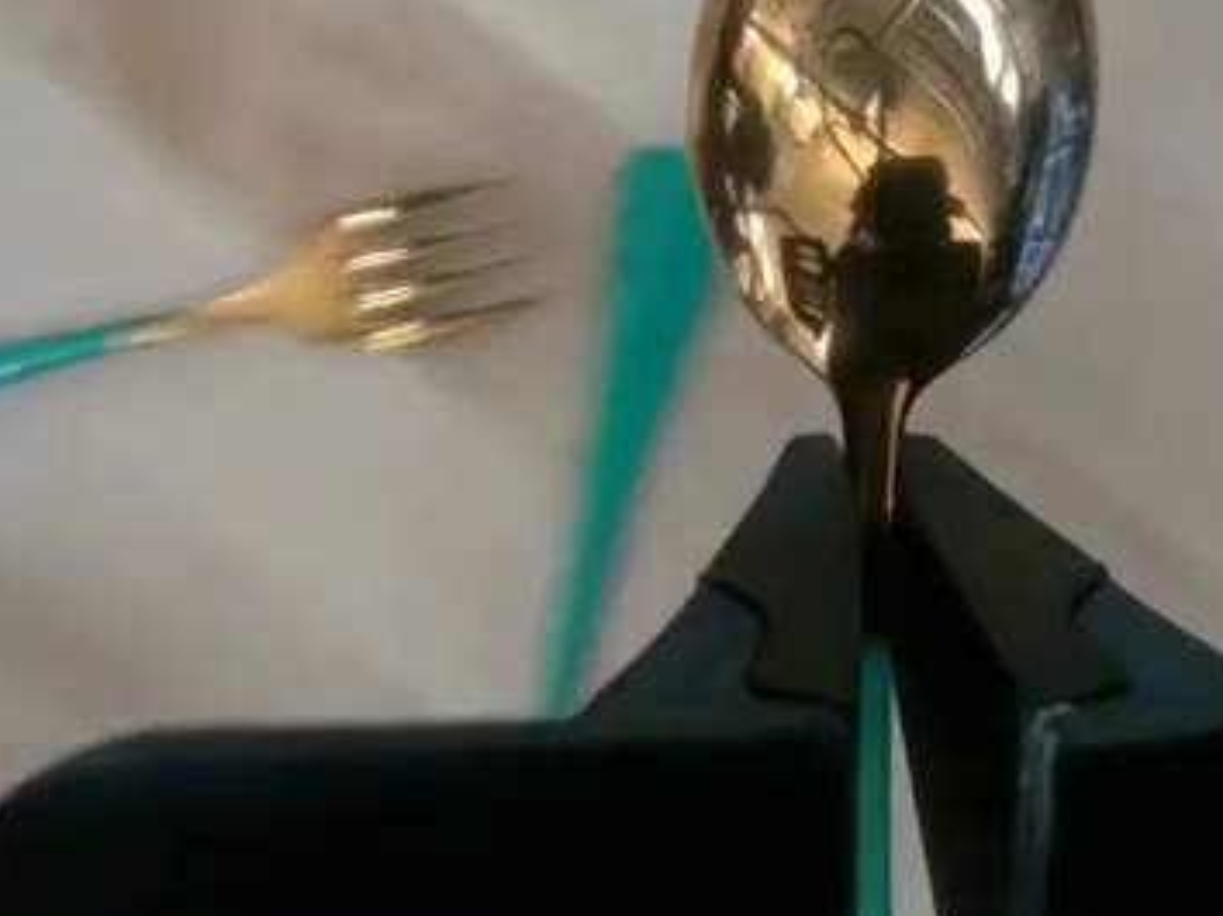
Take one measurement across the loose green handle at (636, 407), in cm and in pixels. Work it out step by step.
Real size ≈ 8.0 cm
Edges: (599, 647), (678, 148)
Size in pixels = √((678 − 599)² + (647 − 148)²) = 505 px
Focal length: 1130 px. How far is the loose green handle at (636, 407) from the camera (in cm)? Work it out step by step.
Distance from the camera = focal length × real size / size in pixels = 1130 × 8.0 / 505 = 17.9 cm
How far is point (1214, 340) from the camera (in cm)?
15.5
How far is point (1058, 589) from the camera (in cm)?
7.3
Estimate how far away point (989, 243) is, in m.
0.094
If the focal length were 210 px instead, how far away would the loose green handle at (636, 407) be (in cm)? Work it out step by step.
Distance from the camera = focal length × real size / size in pixels = 210 × 8.0 / 505 = 3.3 cm
